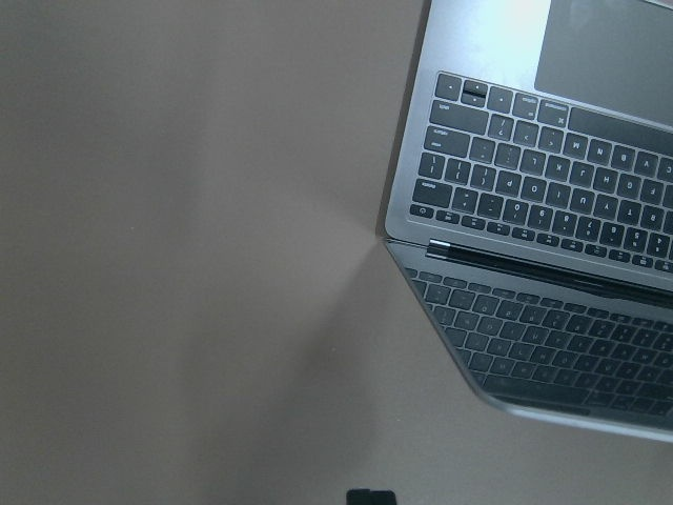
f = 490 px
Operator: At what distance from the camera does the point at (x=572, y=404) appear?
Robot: About 6.0 inches.
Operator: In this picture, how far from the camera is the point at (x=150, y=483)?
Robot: About 13.2 inches.
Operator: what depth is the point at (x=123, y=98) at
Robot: About 12.8 inches.
